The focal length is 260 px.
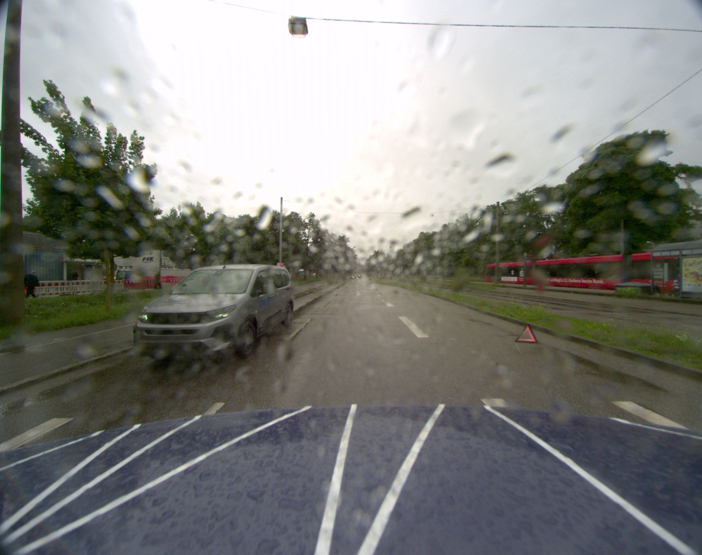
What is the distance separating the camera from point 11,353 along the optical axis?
222 inches

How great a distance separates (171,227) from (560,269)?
43741 mm

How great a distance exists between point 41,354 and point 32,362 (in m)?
0.57

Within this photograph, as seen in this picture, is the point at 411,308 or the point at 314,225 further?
the point at 314,225

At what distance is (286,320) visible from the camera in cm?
750

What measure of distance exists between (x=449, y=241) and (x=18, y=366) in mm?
81057

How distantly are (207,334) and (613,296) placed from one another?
22.8m

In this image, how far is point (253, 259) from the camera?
3640 centimetres

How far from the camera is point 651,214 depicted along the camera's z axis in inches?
1176

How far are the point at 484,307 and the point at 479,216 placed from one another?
63.7m

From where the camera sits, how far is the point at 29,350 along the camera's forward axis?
19.0 feet

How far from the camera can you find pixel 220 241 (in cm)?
1614

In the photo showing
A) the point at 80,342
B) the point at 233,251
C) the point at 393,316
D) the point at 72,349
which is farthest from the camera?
the point at 233,251

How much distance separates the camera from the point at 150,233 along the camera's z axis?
1009 centimetres

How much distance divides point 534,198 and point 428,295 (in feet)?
134

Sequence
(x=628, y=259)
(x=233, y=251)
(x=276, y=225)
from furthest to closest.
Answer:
(x=276, y=225) → (x=628, y=259) → (x=233, y=251)

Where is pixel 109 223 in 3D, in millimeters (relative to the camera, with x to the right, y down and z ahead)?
(-7949, -1778, 8628)

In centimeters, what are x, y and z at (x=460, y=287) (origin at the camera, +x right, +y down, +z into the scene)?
(1349, 125, 3179)

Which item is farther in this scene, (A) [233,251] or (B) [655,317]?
(A) [233,251]

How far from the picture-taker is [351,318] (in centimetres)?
952

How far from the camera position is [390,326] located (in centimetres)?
790

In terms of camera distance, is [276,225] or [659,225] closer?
[659,225]

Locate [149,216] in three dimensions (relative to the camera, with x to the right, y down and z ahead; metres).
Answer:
(-7.81, -2.34, 10.12)
